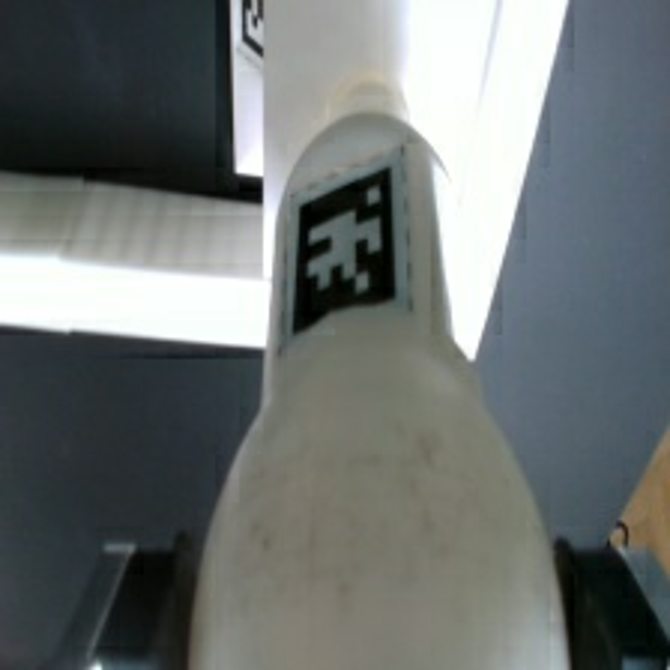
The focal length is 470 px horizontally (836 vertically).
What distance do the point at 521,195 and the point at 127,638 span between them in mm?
190

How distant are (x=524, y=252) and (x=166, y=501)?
8.59 inches

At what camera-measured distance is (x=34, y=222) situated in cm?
18.6

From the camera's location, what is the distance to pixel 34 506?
0.928 feet

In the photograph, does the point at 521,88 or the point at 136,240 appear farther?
the point at 136,240

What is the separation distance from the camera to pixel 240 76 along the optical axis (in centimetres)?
17.9

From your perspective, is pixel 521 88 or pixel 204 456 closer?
pixel 521 88

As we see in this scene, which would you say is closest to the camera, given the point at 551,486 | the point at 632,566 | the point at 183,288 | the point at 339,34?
the point at 632,566

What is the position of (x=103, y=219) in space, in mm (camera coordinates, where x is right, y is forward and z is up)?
(-96, 192, 25)

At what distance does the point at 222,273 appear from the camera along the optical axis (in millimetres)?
189

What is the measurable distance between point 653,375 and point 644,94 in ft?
0.361

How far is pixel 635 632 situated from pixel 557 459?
9.25 inches

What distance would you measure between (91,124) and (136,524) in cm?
15.8

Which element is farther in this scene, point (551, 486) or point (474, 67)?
point (551, 486)

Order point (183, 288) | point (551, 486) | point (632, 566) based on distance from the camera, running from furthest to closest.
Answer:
point (551, 486) → point (183, 288) → point (632, 566)

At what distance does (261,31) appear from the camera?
170 mm

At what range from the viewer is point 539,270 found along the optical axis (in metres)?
0.231

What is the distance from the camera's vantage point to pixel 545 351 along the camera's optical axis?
0.254m

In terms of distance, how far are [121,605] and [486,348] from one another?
20.6 centimetres

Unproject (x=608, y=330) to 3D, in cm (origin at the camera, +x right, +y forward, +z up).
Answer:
(14.2, 25.0, 0.0)

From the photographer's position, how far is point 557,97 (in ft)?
0.641

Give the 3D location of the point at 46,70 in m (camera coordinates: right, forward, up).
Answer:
(-0.112, 0.180, 0.055)

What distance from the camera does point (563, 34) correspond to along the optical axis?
18.5cm
